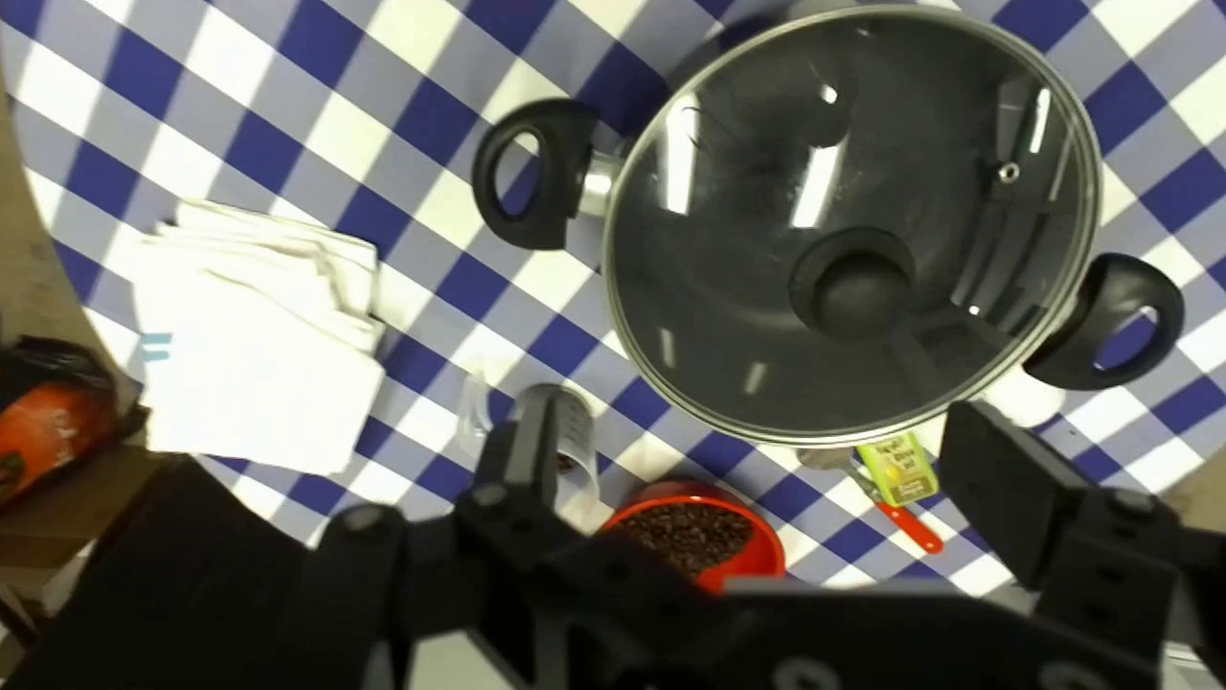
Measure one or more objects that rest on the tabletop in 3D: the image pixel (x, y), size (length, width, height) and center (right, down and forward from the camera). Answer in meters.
1. folded white cloth: [260, 339]; [0.190, 0.171, 0.047]; [-0.254, 0.003, 0.517] m

